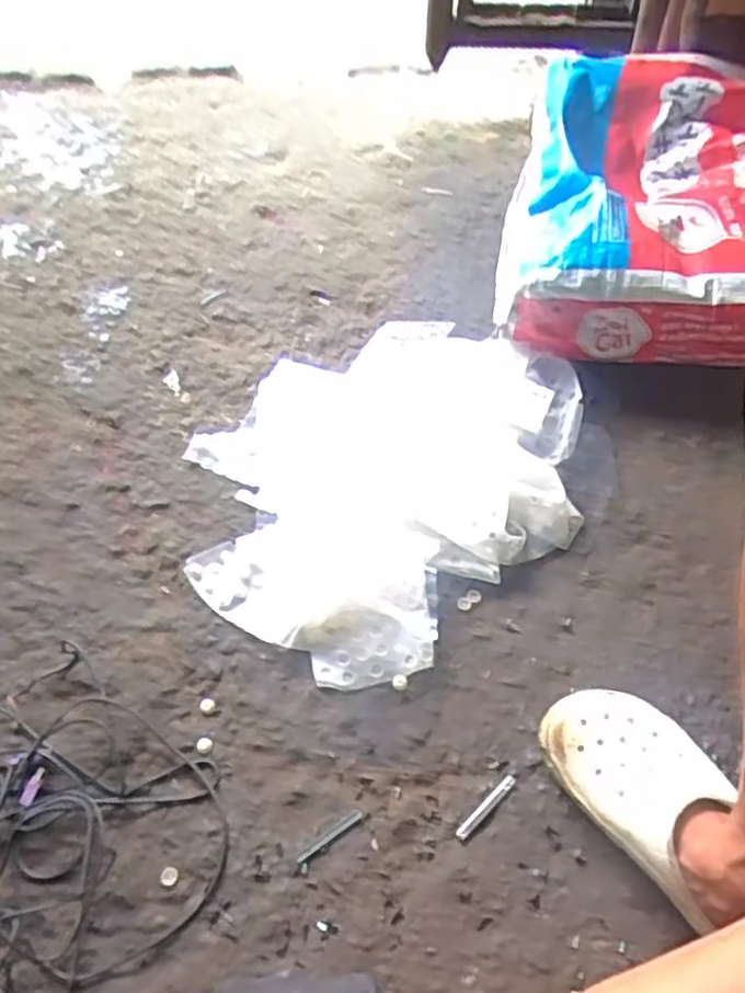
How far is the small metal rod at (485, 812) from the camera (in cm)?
65.9
